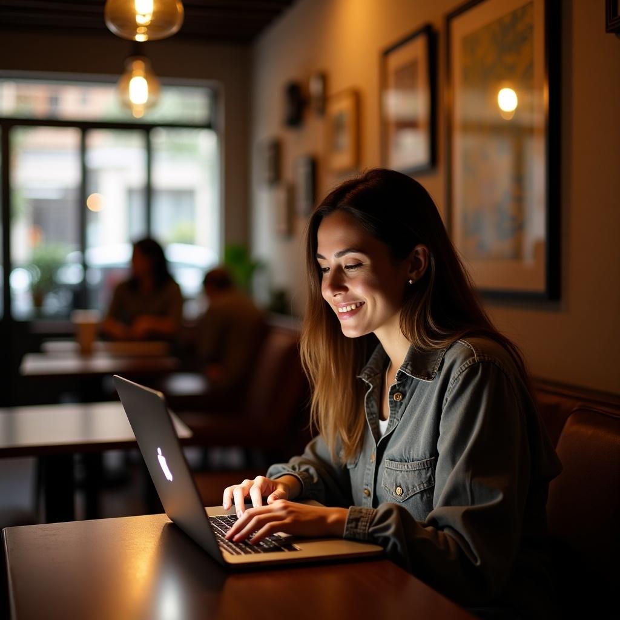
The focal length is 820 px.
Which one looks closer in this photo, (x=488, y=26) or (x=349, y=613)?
(x=349, y=613)

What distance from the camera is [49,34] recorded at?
21.5 feet

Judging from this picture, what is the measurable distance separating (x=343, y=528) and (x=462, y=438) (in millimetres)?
251

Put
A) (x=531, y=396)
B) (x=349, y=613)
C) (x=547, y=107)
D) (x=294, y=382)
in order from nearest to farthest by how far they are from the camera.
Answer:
(x=349, y=613), (x=531, y=396), (x=547, y=107), (x=294, y=382)

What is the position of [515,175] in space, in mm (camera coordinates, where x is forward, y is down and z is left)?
(2768, -453, -694)

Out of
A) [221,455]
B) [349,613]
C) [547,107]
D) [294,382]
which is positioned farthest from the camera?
[221,455]

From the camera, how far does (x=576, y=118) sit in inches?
95.9

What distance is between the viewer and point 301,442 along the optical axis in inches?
141

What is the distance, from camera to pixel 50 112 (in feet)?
22.4

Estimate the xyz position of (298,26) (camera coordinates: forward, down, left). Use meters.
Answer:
(5.63, -1.95, 0.08)

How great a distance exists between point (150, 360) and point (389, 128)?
171 cm

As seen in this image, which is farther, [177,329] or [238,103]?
[238,103]

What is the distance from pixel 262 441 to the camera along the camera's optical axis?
3.64m

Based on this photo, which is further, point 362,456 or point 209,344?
point 209,344

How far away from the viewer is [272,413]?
3732mm

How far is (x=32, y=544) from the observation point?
138 centimetres

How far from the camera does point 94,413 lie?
2.85 meters

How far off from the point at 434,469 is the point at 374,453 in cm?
21

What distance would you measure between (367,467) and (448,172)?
6.04ft

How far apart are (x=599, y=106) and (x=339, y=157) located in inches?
97.9

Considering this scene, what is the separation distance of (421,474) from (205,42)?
6079 millimetres

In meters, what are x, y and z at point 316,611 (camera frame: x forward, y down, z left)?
(1.08, 0.40, -0.01)

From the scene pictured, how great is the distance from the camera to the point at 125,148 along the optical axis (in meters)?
7.05
